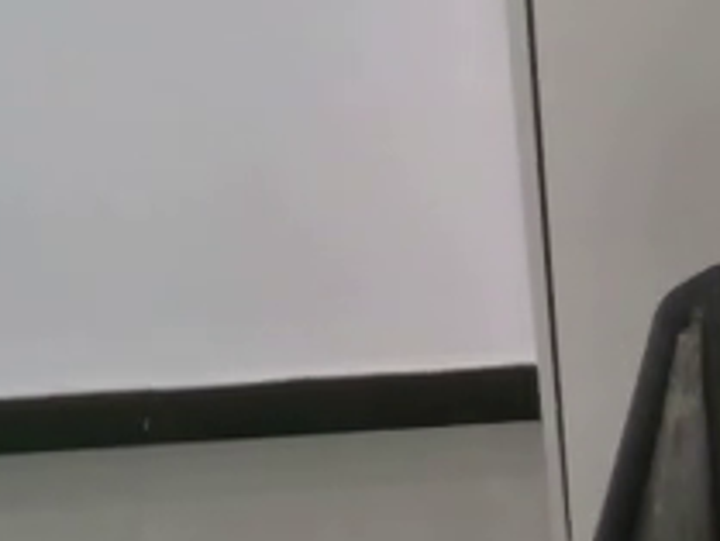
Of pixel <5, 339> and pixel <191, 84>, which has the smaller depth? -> That would be pixel <191, 84>.
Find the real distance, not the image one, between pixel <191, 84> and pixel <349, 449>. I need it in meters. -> Straight line: 0.330 m.
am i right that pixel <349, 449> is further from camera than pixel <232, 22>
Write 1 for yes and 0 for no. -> 1
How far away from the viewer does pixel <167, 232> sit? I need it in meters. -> Pixel <167, 232> sits about 0.877 m away.
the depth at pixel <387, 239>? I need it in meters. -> Looks like 0.860 m.
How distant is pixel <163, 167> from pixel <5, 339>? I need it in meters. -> About 0.220 m apart.
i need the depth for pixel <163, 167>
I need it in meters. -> Roughly 0.842 m from the viewpoint.
